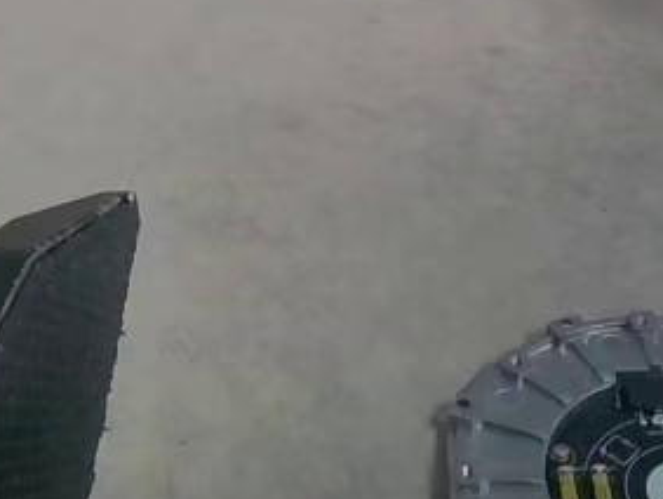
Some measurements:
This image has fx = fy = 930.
Q: Give me the depth of the point at (349, 57). [inches] Number only.
A: 11
Q: Estimate the real-world distance between the point at (196, 328) and the point at (349, 57). [inches] Number only.
A: 5
Q: the point at (196, 328) further from lens than the point at (661, 205)
A: Nope.
Q: What's the depth of the point at (299, 471) in this frame, in inches? Number only.
A: 7
Q: Tell me the distance from the viewpoint to the point at (588, 165). [inches] Number only.
A: 10
